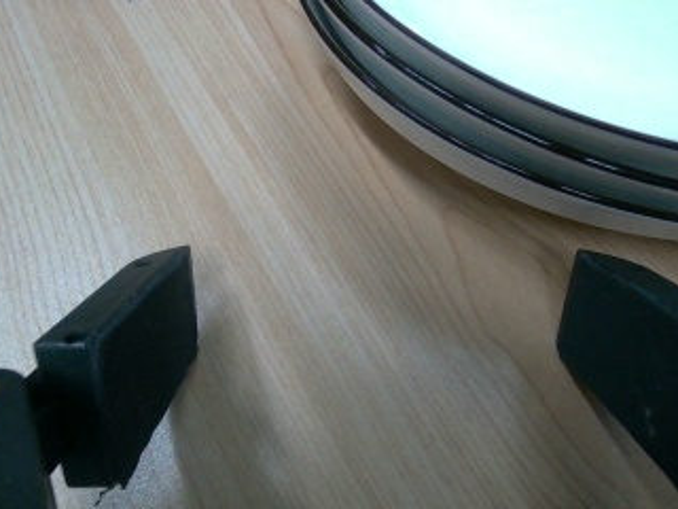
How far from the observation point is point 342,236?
0.11 meters

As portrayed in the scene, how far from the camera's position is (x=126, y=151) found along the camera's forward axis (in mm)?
125

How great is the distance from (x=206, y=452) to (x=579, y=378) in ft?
0.26

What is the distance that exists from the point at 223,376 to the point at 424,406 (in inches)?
1.67

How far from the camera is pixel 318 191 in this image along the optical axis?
0.392ft

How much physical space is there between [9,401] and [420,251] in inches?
3.32

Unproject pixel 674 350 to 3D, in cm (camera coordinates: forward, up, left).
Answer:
(6.5, -1.4, -4.7)

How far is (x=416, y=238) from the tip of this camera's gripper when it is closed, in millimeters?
16

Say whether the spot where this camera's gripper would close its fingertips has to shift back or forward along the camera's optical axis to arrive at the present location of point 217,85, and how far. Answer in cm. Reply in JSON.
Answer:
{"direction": "forward", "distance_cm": 2.5}

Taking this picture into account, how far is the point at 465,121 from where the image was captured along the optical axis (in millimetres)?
81

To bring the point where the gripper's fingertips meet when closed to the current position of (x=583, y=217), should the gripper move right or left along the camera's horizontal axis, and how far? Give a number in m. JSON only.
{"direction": "right", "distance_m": 0.039}

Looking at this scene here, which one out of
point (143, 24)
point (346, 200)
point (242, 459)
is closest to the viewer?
point (242, 459)

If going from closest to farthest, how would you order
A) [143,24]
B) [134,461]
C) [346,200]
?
[134,461] < [346,200] < [143,24]

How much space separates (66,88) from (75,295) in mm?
71

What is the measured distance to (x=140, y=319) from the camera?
69mm

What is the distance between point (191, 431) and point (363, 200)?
0.07 meters

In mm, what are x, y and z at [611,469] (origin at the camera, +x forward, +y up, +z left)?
(90, -42, -53)

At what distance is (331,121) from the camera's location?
131 millimetres

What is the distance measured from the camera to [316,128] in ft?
0.42

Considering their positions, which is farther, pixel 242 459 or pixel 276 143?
pixel 276 143

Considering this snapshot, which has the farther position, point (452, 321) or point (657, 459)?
point (452, 321)

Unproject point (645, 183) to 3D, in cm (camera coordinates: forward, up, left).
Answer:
(7.3, 1.1, -4.8)

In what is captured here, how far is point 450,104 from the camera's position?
0.262 feet

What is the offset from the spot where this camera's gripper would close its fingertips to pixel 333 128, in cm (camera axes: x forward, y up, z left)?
(1.7, 4.2, 0.9)

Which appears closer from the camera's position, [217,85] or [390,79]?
[390,79]

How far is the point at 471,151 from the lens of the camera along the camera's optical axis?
0.09 meters

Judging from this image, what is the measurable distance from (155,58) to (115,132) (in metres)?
0.03
